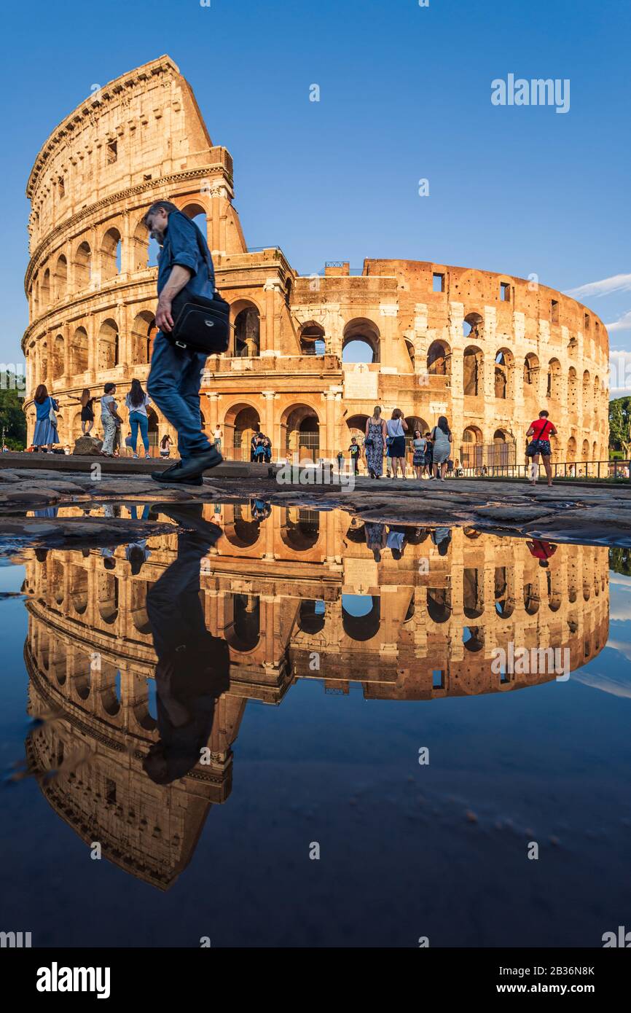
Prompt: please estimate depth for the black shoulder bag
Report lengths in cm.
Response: 302.5cm

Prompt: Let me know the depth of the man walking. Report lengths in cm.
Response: 323.1cm

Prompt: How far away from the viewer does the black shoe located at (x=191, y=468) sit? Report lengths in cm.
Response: 342.3cm

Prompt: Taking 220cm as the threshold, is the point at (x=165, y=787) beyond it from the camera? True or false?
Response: false

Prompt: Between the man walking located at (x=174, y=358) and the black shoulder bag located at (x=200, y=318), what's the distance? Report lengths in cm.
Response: 31.8cm

